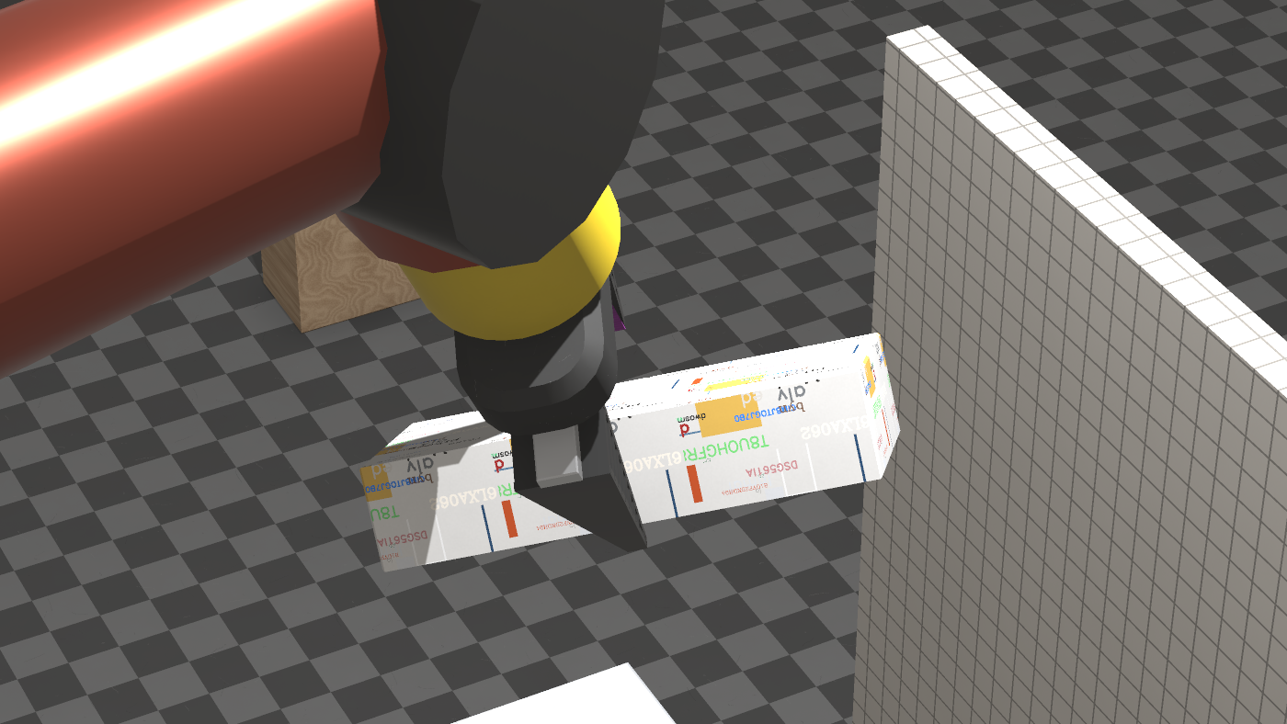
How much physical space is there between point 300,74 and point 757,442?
318 mm

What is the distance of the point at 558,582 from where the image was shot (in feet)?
8.998

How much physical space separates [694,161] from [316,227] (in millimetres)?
430

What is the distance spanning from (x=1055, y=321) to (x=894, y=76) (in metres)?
0.134

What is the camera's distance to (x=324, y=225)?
295.0cm

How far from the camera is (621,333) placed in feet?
9.865

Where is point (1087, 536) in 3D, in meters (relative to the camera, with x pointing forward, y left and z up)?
(1.403, -0.178, -0.070)

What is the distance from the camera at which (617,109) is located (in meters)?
0.948

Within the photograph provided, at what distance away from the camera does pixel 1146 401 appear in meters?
1.331

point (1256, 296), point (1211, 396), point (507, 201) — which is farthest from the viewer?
point (1256, 296)

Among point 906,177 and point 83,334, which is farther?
point 906,177

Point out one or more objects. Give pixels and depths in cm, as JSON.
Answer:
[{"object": "box", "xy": [662, 448], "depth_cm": 113.8}]

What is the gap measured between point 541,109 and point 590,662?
1778 mm

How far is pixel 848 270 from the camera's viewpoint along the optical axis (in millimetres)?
3083

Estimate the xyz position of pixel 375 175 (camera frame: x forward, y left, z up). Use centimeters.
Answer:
(89.5, 6.8, 4.7)

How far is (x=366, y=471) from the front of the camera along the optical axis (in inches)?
45.42

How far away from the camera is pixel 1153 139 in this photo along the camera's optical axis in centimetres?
325.4

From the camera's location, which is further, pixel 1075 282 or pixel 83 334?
pixel 1075 282
